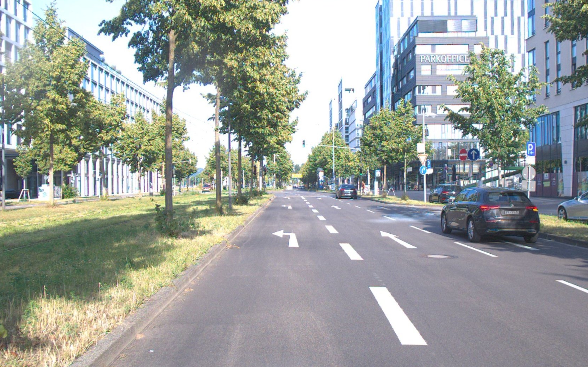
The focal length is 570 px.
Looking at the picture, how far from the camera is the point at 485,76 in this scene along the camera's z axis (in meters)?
24.5

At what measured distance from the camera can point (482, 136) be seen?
23.8m

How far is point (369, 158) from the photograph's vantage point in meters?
62.5

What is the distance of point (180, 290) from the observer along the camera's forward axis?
7776 mm

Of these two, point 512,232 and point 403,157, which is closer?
point 512,232

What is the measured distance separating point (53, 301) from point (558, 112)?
46.7 metres

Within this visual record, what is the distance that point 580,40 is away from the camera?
575 inches

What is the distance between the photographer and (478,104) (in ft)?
76.0

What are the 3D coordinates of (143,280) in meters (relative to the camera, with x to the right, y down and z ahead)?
(-2.05, 1.26, 7.77)

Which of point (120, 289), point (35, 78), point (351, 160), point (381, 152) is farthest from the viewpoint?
point (351, 160)

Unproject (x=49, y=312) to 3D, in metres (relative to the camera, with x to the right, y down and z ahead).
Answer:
(-2.43, 1.22, 5.68)

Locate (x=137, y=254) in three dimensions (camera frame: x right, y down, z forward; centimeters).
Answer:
(-296, 128, 1077)

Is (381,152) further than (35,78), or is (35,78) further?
(381,152)

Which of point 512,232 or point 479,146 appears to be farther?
point 479,146

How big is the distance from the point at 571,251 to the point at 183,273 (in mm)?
9479

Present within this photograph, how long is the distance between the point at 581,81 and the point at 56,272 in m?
14.0

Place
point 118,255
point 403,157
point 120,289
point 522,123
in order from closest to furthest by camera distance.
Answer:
1. point 120,289
2. point 118,255
3. point 522,123
4. point 403,157

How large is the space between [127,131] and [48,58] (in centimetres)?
1779

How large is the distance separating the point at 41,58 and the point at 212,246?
26.2m

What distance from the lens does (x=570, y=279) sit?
931 cm

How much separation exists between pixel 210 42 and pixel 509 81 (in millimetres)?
15436

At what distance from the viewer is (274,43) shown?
1359 centimetres

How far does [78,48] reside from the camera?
1359 inches
